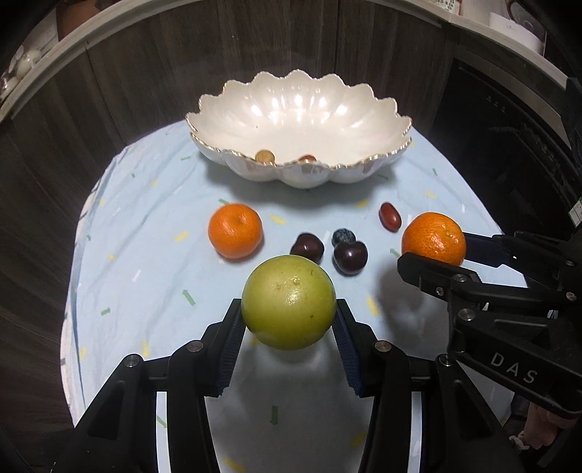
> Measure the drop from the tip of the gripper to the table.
Approximately 41mm
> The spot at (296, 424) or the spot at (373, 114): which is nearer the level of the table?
The spot at (296, 424)
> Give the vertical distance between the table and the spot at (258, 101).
Approximately 34mm
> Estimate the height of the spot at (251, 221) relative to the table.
Approximately 27mm
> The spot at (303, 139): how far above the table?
Approximately 0mm
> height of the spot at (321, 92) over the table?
Approximately 43mm
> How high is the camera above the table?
Approximately 171mm
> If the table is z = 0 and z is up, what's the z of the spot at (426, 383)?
Approximately 96mm
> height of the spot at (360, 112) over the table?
Approximately 31mm
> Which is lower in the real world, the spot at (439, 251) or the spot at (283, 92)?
The spot at (283, 92)
